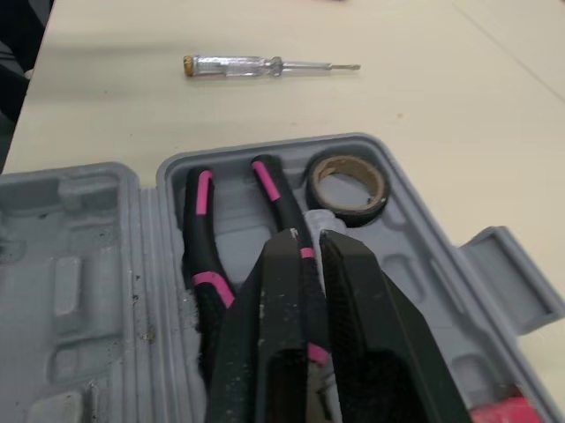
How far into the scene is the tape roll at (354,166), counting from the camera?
Somewhere near 183 mm.

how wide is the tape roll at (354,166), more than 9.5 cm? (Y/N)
N

